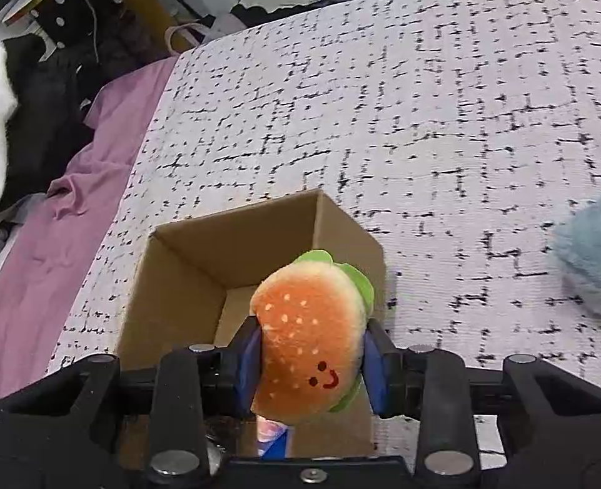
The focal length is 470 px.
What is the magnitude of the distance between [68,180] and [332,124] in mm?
441

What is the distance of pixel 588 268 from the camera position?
0.22 metres

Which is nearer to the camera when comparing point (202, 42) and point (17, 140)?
point (17, 140)

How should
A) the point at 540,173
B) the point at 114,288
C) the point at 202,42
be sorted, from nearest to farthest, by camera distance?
the point at 540,173 < the point at 114,288 < the point at 202,42

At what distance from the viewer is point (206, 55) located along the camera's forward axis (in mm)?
701

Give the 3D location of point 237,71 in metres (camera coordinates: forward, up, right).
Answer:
(0.628, 0.245, -0.091)

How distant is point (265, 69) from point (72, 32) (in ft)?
3.74

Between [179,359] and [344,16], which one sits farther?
[344,16]

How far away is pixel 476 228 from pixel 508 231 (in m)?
0.03

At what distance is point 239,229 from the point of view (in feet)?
1.04

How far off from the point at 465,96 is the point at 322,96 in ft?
0.55

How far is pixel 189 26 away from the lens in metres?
1.08

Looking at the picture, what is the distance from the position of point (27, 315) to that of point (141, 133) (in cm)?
32.4

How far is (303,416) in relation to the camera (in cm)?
12.8

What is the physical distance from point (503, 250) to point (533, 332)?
0.222 ft

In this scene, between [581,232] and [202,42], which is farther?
[202,42]

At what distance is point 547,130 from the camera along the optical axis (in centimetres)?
34.3

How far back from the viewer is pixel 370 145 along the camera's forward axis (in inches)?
16.72

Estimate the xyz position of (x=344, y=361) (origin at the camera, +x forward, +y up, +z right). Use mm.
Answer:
(123, -32, 12)

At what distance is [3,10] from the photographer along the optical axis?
4.249 feet

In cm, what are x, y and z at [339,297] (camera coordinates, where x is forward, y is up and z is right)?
(12.8, -1.5, 1.1)

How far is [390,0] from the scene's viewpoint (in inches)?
21.49

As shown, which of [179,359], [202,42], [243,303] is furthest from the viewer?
[202,42]
